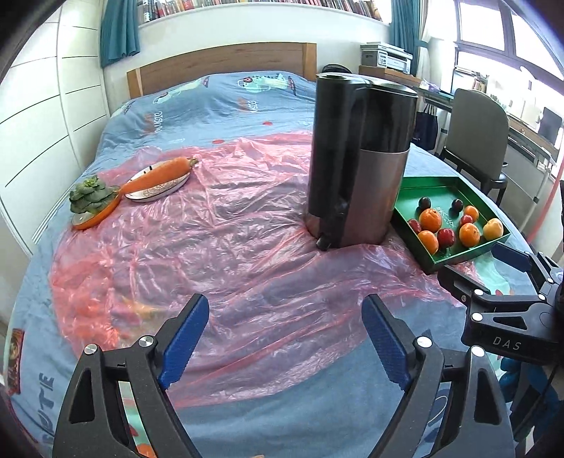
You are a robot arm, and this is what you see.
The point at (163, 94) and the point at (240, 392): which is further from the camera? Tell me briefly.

The point at (163, 94), it's more distant.

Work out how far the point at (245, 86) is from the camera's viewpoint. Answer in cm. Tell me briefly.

103.6 centimetres from the camera.

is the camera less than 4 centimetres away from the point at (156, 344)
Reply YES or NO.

NO

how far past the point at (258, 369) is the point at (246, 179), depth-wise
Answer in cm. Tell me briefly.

The point at (246, 179) sits 23.6 centimetres further back.

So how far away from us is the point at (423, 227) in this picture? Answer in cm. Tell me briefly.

Around 31.8 centimetres.

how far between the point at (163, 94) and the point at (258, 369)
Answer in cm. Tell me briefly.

146.7 centimetres

